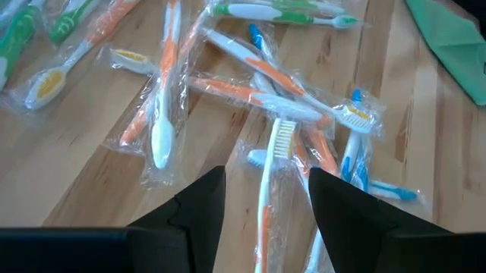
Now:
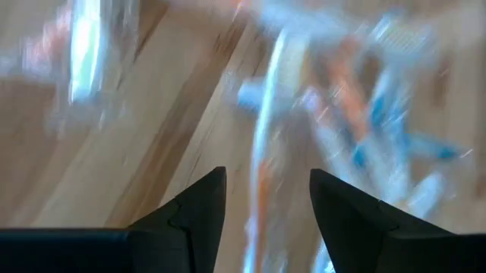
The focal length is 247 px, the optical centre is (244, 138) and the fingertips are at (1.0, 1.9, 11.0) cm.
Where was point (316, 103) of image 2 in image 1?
[301, 163]
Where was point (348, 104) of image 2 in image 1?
[324, 164]
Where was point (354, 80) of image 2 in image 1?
[327, 147]
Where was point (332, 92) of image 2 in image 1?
[313, 155]
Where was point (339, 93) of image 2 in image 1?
[317, 156]
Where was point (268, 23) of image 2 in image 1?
[267, 109]
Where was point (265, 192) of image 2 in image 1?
[267, 227]
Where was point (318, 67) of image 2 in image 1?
[302, 139]
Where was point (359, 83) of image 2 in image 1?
[332, 149]
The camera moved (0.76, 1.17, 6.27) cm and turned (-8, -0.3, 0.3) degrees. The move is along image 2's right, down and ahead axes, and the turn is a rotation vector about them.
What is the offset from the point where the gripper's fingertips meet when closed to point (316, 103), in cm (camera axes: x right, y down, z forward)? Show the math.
Match in image 1: (301, 163)
Lens distortion: small
Without the rotation = (301, 163) rotated by (8, 0.3, -0.3) degrees = (302, 128)
Disparity in y = 128 - 103 = 25 px
Pixels from centre = 128 - 138 = -10 px
Depth = (focal length * move down - pixels from centre * move ahead) / disparity = (247 * 1.17 - (-10) * 6.27) / 25 = (288.99 - (-62.7)) / 25 = 351.69 / 25 = 14.1 cm
Right of the camera = (x - centre x) * depth / focal length = (316 - 244) * 14.1 / 247 = 4.1 cm
Down from the camera = (y - centre y) * depth / focal length = (103 - 138) * 14.1 / 247 = -2.0 cm
From the fingertips = (right, down, depth) - fingertips = (4.1, -2.0, 14.1) - (1.0, 1.9, 11.0) = (3.1, -3.9, 3.1) cm
Between the fingers? no
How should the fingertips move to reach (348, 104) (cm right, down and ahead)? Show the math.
Match in image 1: (324, 164)
Lens distortion: small
Without the rotation = (324, 164) rotated by (8, 0.3, -0.3) degrees = (325, 129)
Disparity in y = 129 - 104 = 25 px
Pixels from centre = 129 - 138 = -9 px
Depth = (focal length * move down - pixels from centre * move ahead) / disparity = (247 * 1.17 - (-9) * 6.27) / 25 = (288.99 - (-56.43)) / 25 = 345.42 / 25 = 13.8 cm
Right of the camera = (x - centre x) * depth / focal length = (348 - 244) * 13.8 / 247 = 5.8 cm
Down from the camera = (y - centre y) * depth / focal length = (104 - 138) * 13.8 / 247 = -1.9 cm
From the fingertips = (right, down, depth) - fingertips = (5.8, -1.9, 13.8) - (1.0, 1.9, 11.0) = (4.8, -3.8, 2.8) cm
Between the fingers? no
